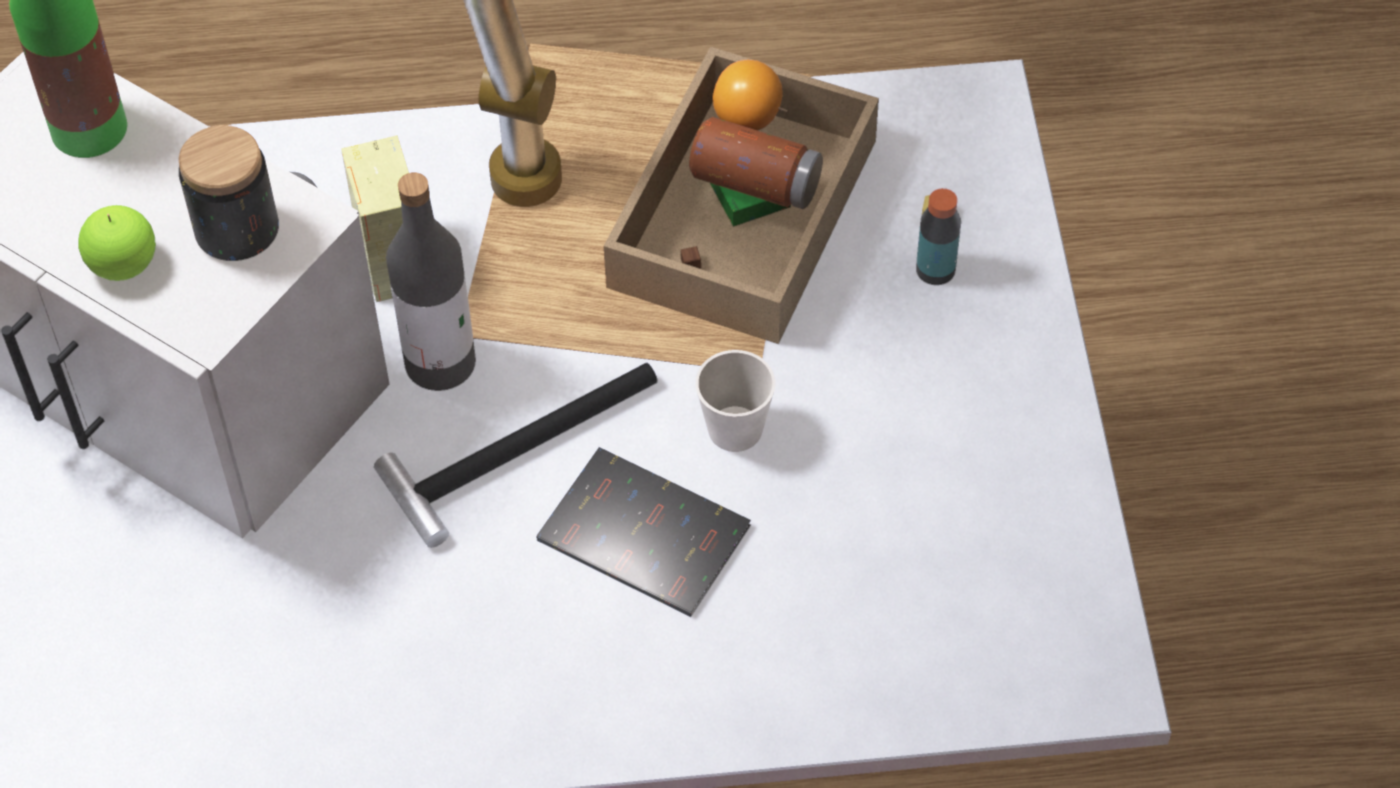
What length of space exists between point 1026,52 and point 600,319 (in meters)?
1.41

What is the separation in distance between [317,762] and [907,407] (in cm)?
71.5

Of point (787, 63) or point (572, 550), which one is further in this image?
point (787, 63)

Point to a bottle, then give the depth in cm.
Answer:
[939, 238], 285.9 cm

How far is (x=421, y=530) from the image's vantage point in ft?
8.97

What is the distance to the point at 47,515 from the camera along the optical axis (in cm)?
277.3

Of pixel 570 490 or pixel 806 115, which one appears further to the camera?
pixel 806 115

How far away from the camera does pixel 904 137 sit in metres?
3.04

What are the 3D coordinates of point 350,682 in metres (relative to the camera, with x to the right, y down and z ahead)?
(-0.343, 0.283, 2.663)

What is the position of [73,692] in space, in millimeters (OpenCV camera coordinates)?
(-614, 293, 2659)

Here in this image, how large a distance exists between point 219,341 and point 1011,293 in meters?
0.88

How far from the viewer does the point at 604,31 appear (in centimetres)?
413.5

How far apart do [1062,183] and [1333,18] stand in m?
0.54

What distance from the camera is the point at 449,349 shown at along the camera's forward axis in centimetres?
280.1

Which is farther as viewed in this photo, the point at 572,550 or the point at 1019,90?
the point at 1019,90

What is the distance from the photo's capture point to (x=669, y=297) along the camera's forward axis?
9.496ft

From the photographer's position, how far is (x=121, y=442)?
2.76 m

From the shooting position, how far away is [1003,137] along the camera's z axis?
9.983 ft
